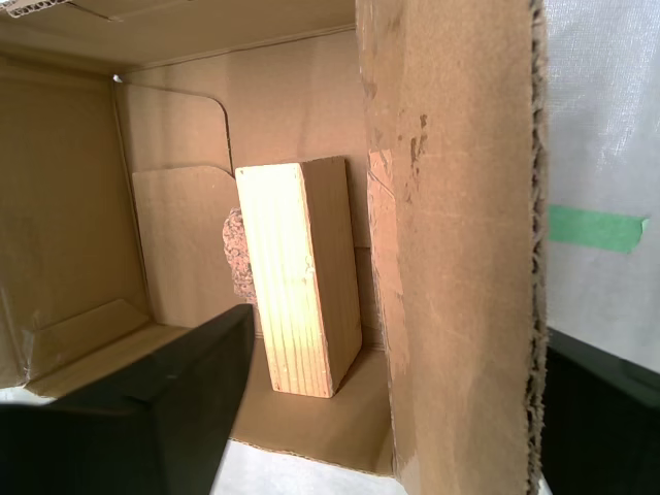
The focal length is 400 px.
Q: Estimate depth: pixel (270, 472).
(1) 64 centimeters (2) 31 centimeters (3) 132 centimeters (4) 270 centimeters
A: 2
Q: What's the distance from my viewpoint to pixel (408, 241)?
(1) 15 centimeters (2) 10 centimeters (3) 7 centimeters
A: 2
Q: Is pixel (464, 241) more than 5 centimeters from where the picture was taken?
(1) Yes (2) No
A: 1
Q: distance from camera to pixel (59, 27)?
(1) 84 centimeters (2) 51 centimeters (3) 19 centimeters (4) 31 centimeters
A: 3
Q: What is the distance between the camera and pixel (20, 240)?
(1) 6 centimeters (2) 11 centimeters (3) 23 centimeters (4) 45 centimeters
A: 3
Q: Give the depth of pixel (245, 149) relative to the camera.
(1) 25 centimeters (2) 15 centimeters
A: 1
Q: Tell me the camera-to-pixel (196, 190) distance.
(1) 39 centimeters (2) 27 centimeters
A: 2
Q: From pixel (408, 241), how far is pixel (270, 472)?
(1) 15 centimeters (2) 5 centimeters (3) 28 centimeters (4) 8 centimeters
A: 3
